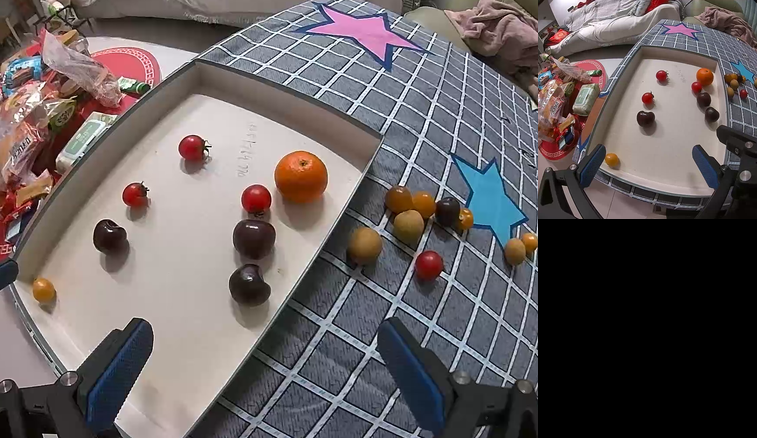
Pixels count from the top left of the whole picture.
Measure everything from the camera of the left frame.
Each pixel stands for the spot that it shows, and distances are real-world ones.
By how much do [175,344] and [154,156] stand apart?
16.5cm

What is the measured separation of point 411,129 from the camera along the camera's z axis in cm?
24.9

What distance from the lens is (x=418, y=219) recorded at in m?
0.18

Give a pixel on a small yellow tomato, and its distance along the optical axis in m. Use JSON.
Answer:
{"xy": [43, 289], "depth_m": 0.163}

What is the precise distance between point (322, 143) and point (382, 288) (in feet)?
0.44

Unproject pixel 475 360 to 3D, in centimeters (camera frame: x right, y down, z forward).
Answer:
(18.0, 11.5, 15.5)

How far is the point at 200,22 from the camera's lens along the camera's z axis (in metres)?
1.32

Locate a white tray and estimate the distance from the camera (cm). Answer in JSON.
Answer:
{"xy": [167, 405], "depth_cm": 14.6}

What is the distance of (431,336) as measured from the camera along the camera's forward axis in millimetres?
167

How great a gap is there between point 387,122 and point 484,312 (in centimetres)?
21.1

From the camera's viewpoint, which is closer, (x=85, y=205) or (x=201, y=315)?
(x=201, y=315)

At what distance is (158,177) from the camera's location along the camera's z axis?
0.22 metres

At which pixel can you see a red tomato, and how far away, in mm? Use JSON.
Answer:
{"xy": [428, 265], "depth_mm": 175}

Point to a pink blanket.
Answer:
(533, 60)

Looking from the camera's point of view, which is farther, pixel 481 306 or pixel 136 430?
pixel 481 306

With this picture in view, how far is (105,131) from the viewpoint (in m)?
0.20

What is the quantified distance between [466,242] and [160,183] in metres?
0.28

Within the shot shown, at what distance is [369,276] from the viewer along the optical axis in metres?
0.19

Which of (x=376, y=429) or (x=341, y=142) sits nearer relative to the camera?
(x=376, y=429)

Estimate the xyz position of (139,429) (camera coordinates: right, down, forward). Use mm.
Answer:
(-96, 151, 133)

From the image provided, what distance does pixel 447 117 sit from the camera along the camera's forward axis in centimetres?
26.5
